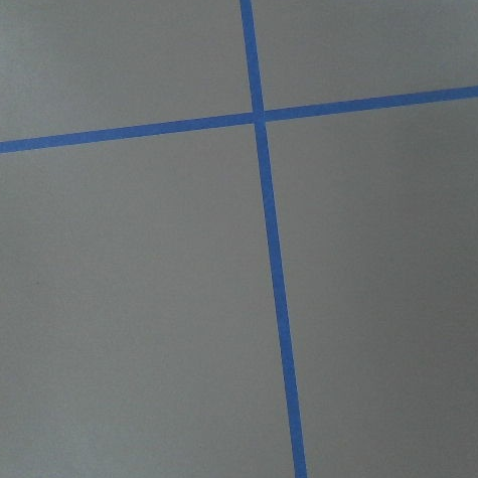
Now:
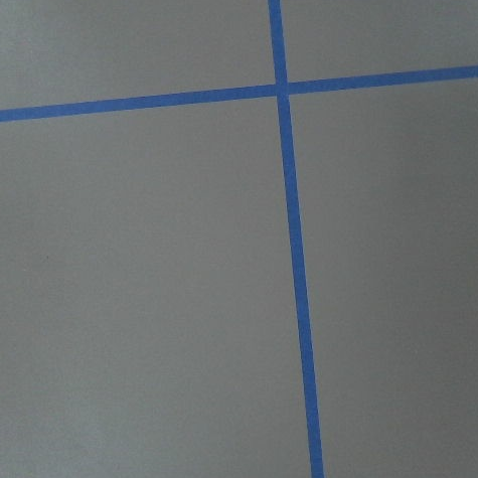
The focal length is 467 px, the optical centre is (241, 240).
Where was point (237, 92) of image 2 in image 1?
[216, 120]
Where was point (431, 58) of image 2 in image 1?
[399, 85]
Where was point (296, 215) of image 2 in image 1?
[275, 236]
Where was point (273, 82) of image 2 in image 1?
[249, 110]
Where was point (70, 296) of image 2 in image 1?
[60, 319]
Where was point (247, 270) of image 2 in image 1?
[229, 289]
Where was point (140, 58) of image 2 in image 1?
[123, 91]
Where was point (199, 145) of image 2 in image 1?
[181, 171]
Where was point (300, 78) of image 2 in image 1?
[277, 106]
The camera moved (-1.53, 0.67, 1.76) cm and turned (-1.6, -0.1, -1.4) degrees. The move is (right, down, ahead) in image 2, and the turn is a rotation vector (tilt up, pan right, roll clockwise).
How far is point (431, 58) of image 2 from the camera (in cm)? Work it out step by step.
Match in image 1: (399, 85)
Lens distortion: small
With the camera's turn undone = (399, 85) rotated by (1.6, 0.1, 1.4) degrees = (405, 74)
Disparity in x = 405 - 431 = -26 px
Pixels from centre = 405 - 241 = 164 px
Depth = (focal length * move right - pixels from centre * move ahead) / disparity = (467 * (-1.53) - 164 * 1.76) / (-26) = (-714.51 - 288.64) / (-26) = -1003.15 / (-26) = 38.6 cm
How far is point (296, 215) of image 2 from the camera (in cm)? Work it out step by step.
Match in image 1: (275, 236)
Lens distortion: small
With the camera's turn undone = (275, 236) rotated by (1.6, 0.1, 1.4) degrees = (276, 224)
Disparity in x = 276 - 296 = -20 px
Pixels from centre = 276 - 241 = 35 px
Depth = (focal length * move right - pixels from centre * move ahead) / disparity = (467 * (-1.53) - 35 * 1.76) / (-20) = (-714.51 - 61.6) / (-20) = -776.11 / (-20) = 38.8 cm
